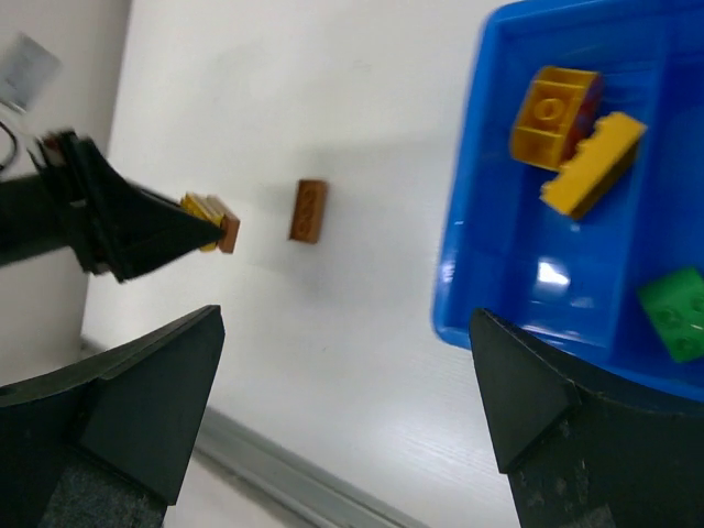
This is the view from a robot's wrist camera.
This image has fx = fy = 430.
What's the sideways direction that gets the gripper clear of the green lego near <673, 299>?
left
jaws left of the yellow lego near <605, 156>? Write 1 for yes and 0 for no.
1
Which way do you shift the gripper sideways to widen the gap between it and the brown lego near <309, 209>?
right
To reach the green lego near <673, 299> in this image, which way should the yellow lego near <605, 156> go vertically?
down
Benchmarked against the brown lego near <309, 209>, is the green lego near <673, 299> farther or closer from the viewer's standpoint?
closer
Is the yellow lego near <605, 156> closer to the camera or farther from it than the brown lego near <309, 209>?
closer
